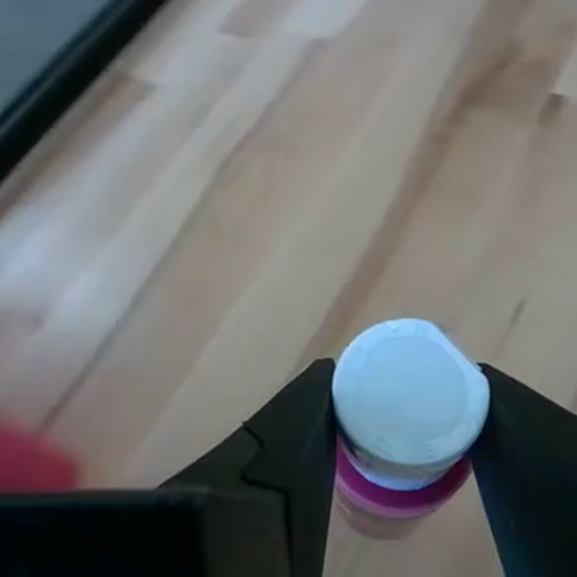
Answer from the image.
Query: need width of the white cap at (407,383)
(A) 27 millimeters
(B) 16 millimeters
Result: (A) 27 millimeters
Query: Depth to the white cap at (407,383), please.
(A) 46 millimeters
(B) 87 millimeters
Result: (B) 87 millimeters
